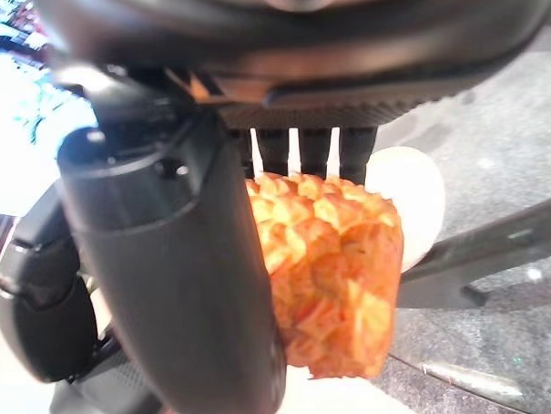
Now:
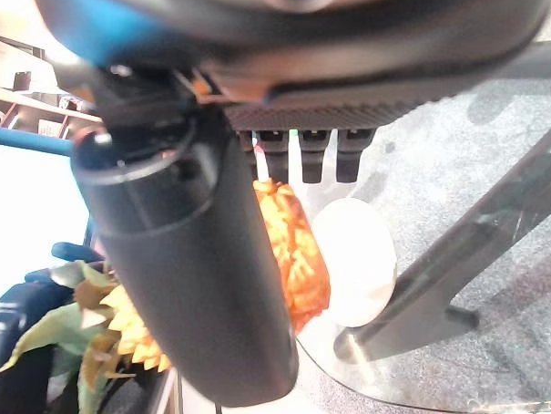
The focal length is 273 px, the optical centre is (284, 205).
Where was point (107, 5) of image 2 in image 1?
on the gripper
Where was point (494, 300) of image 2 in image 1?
[511, 289]
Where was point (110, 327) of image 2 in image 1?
hidden
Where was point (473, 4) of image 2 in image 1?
on the gripper
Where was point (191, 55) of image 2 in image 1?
on the gripper
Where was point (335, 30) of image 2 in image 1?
on the gripper
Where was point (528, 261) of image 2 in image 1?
out of view
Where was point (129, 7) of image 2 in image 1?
on the gripper
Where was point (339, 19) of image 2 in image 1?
on the gripper
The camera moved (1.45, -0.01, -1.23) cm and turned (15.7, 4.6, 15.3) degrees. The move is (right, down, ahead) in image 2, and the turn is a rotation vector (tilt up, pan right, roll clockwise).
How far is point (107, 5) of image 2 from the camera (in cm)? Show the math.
Same point in image 1: it moves with the camera, so can't triangulate
Estimated depth ~ 3.9 cm
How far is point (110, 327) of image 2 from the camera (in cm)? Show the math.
Same point in image 1: hidden, so can't triangulate
Estimated depth ~ 14.7 cm
